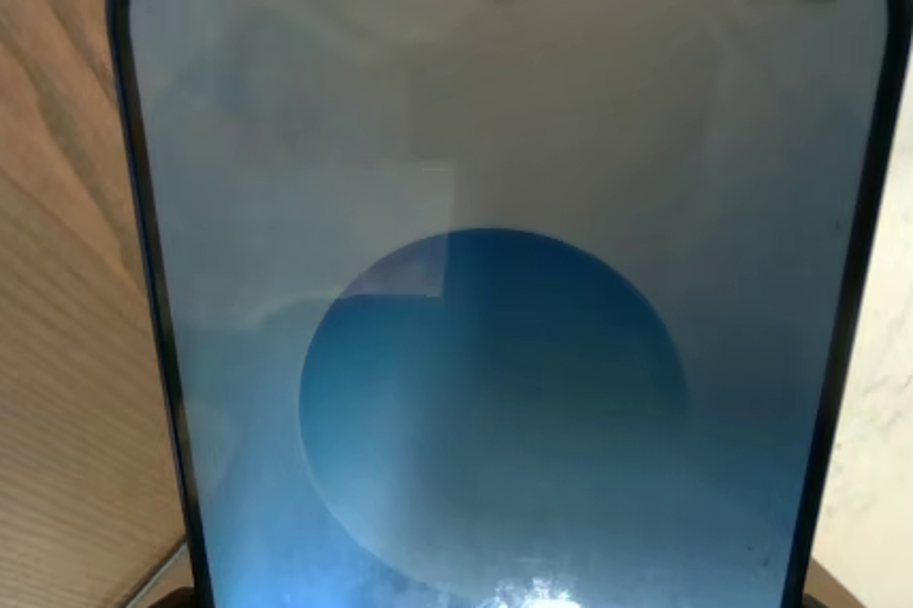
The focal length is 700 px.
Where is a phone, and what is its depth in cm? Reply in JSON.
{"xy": [506, 210], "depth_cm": 6.6}
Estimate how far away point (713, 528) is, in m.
0.08
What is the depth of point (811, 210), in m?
0.07
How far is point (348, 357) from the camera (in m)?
0.07
